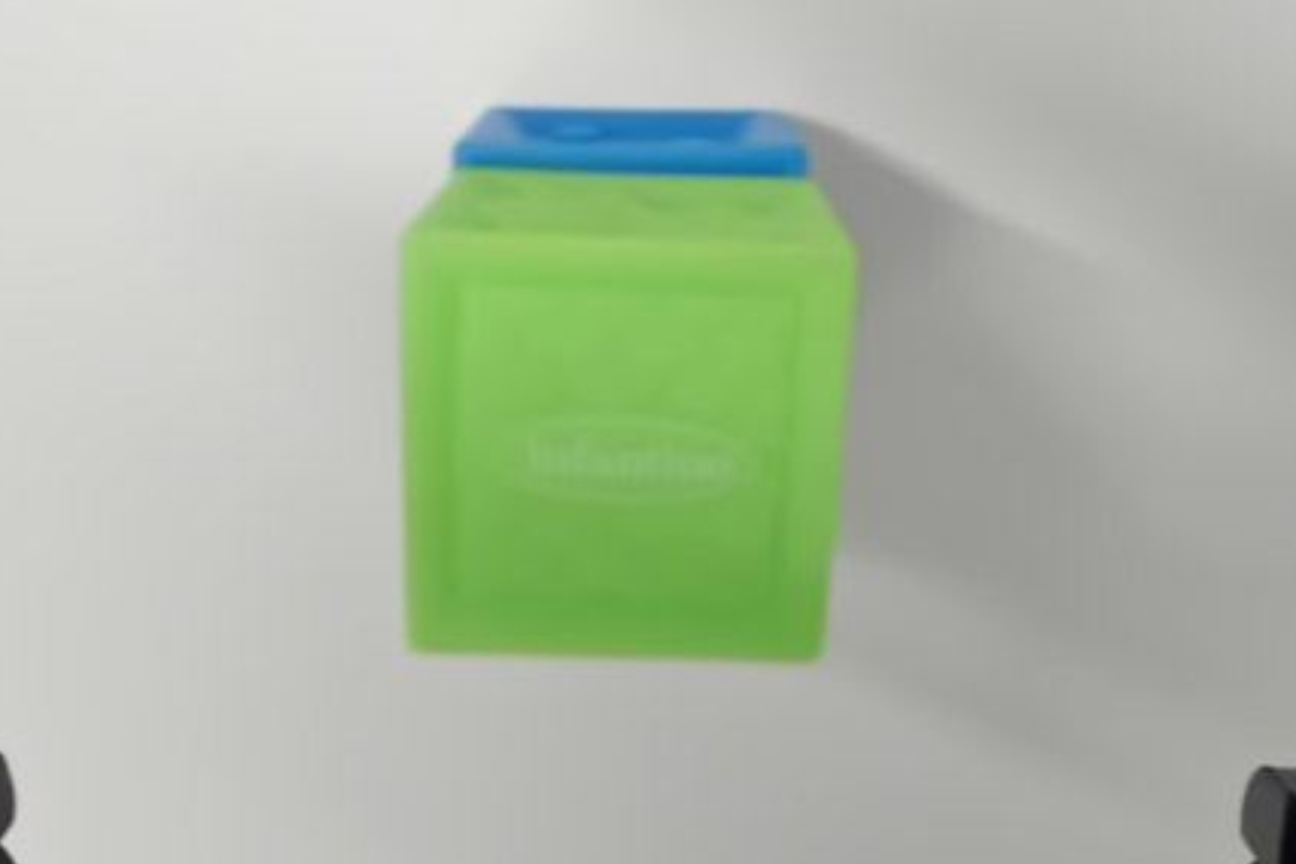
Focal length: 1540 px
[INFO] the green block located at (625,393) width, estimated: 5.3 centimetres
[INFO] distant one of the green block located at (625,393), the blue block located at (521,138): the blue block
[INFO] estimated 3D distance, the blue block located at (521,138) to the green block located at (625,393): 7.2 centimetres
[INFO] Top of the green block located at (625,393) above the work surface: 10.8 centimetres
